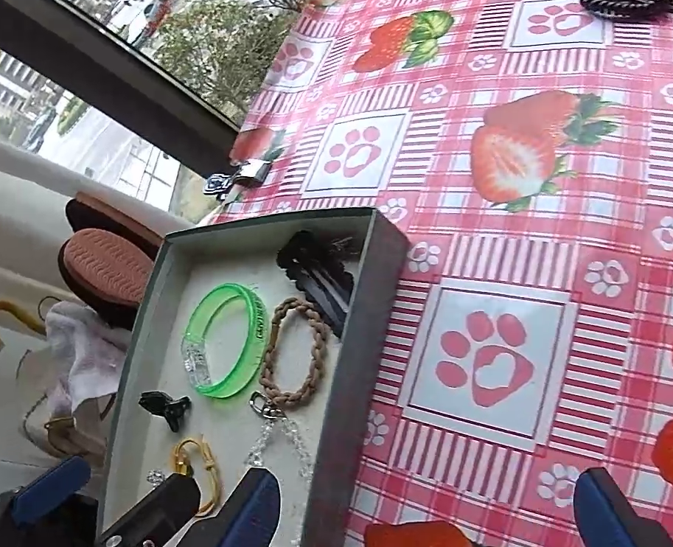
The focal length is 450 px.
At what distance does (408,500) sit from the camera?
191 mm

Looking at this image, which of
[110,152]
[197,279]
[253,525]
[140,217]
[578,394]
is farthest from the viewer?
[110,152]

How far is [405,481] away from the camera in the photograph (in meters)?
0.196

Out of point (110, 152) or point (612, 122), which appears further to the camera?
point (110, 152)

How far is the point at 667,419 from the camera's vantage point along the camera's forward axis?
138mm

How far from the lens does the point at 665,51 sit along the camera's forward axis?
201mm

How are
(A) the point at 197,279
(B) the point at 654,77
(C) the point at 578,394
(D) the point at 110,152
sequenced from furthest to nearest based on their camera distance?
(D) the point at 110,152
(A) the point at 197,279
(B) the point at 654,77
(C) the point at 578,394

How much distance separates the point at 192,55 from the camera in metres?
4.353

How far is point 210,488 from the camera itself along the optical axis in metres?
0.264

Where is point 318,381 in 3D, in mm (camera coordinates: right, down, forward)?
(-11, 58, 243)

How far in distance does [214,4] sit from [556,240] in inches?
206.12

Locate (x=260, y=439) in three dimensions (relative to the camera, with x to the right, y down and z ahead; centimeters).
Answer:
(-4.7, 9.5, 25.1)

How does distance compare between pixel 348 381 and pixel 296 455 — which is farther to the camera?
pixel 296 455

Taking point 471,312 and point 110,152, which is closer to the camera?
point 471,312

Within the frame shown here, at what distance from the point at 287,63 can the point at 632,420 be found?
16.38 inches

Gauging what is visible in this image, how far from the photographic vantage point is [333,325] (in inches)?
9.80

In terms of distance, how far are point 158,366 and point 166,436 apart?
0.059 meters

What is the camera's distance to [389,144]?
294mm

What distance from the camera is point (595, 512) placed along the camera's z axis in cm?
8.0

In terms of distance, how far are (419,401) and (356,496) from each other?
0.059 m

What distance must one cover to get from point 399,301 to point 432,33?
229mm

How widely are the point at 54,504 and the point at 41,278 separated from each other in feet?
2.233

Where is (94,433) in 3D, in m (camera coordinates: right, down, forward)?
(-0.345, 0.197, 0.537)
